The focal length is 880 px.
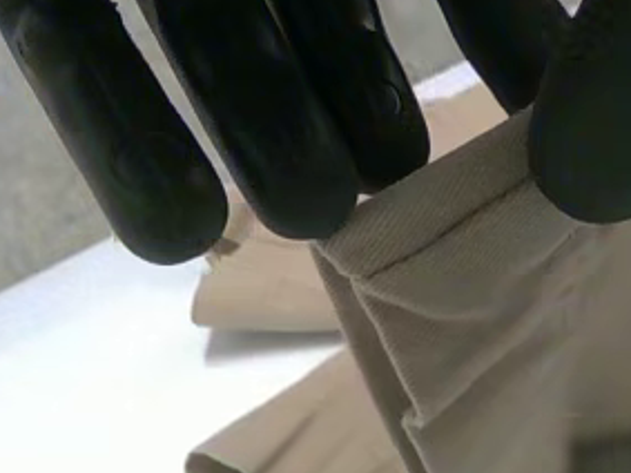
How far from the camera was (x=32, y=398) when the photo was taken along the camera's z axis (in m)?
0.556

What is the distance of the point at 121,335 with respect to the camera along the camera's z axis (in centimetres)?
58.6

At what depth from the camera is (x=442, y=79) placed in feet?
2.582

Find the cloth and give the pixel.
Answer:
[422,442]

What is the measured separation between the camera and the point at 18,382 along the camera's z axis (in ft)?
1.916

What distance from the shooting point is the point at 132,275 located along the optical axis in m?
0.671
